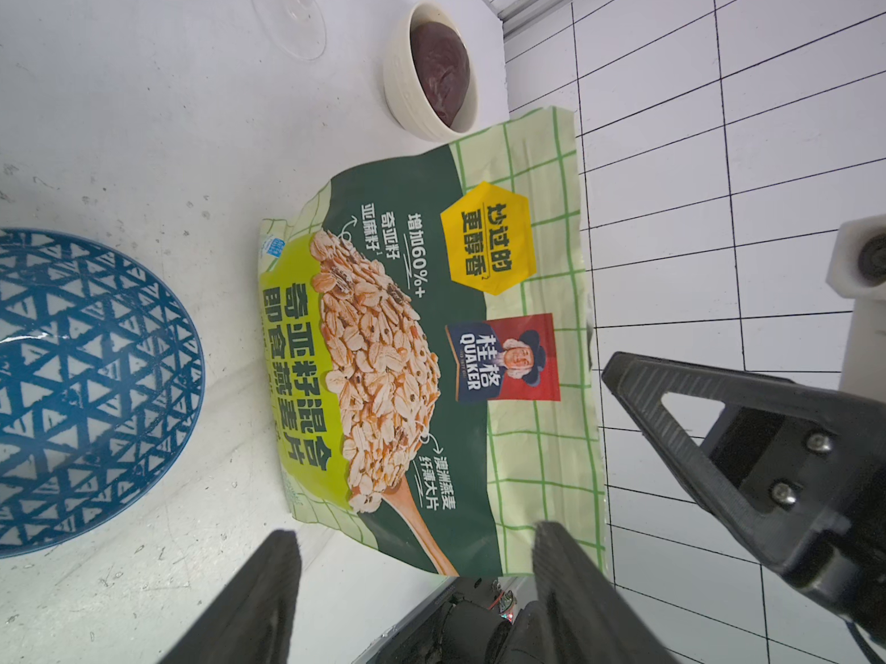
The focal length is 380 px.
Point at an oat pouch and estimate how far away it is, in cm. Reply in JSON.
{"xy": [422, 279], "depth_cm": 19.4}
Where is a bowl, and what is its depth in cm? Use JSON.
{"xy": [407, 100], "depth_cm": 34.4}
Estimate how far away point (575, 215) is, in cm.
16.0
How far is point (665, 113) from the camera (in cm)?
50.4
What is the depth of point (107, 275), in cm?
17.8
